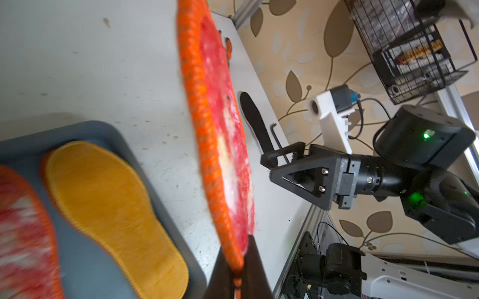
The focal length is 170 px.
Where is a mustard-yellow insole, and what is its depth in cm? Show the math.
Pixel: (95, 187)
Endpoints: (57, 148), (186, 287)
Apparent span = √((186 − 57)² + (287 − 148)²) = 190 px
Real span ≈ 22.9 cm
Distance from the camera = focal length × real span / apparent span = 170 × 22.9 / 190 = 20.5 cm
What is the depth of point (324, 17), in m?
0.520
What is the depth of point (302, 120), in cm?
65.0
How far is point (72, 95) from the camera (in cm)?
22.9
